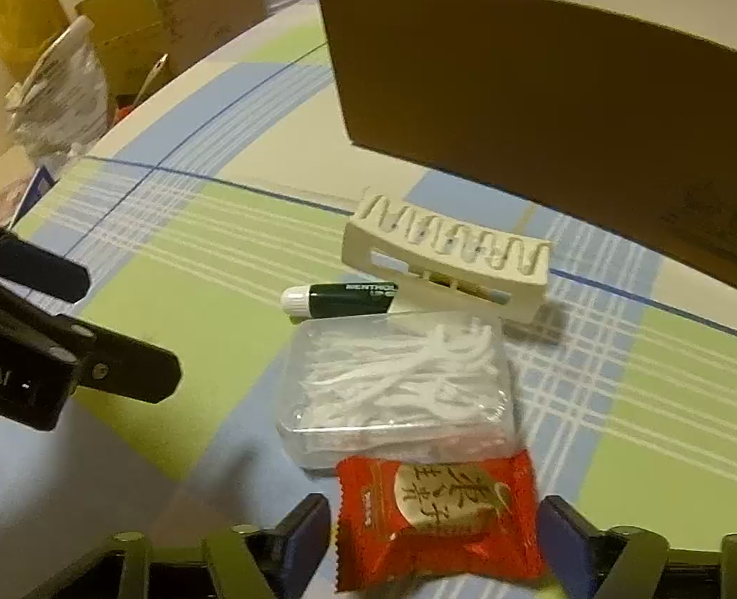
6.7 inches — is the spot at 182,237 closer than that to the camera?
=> No.
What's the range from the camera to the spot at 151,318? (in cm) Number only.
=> 27.8
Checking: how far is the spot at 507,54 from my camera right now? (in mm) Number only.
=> 224
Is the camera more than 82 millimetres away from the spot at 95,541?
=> Yes.
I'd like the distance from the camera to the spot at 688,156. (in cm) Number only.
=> 19.5
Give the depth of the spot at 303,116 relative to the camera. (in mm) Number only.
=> 392
